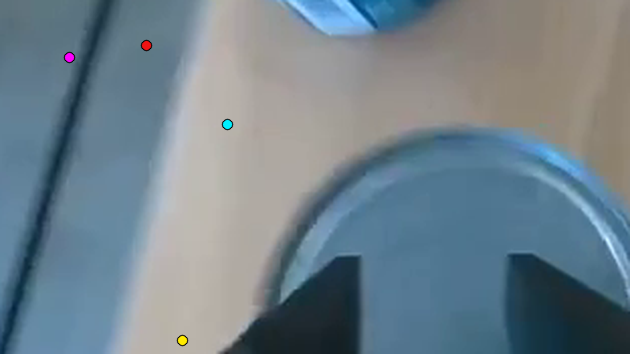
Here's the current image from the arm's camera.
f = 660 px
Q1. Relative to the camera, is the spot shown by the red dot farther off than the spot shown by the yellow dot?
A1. Yes

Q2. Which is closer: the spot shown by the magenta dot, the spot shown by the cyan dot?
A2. spot shown by the cyan dot

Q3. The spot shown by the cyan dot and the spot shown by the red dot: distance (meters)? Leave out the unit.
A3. 1.54

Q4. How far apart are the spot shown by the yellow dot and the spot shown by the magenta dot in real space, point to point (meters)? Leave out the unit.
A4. 1.80

